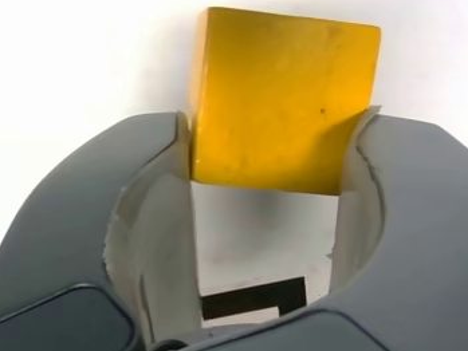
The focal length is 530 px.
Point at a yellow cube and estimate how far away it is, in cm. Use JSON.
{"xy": [297, 126], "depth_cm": 11.9}
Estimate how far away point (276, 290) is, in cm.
31.6
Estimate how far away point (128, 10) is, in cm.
24.7
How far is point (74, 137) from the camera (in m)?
0.269
